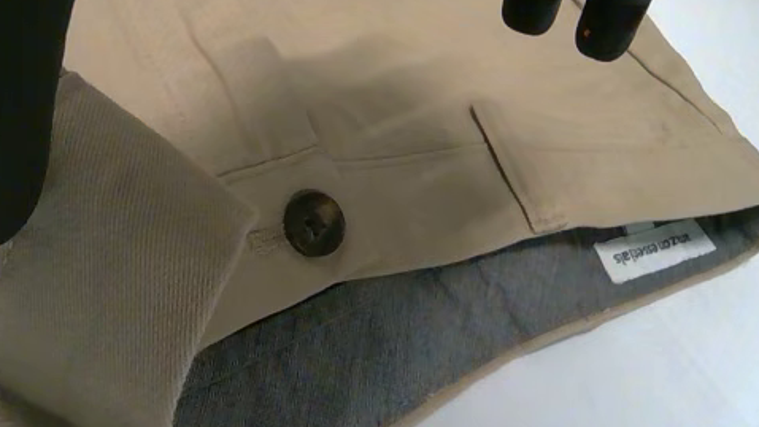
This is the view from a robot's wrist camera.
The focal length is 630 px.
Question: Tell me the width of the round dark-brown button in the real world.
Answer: 1.8 centimeters

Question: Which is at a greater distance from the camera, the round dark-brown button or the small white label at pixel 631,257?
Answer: the small white label

